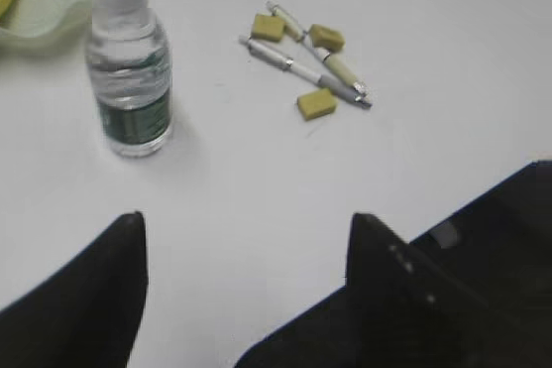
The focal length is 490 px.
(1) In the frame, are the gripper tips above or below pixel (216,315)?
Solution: Above.
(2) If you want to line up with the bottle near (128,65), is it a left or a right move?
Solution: Left.
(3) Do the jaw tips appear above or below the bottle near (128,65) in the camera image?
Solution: Below.
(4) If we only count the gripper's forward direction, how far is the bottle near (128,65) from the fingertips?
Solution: Around 20.7 cm.
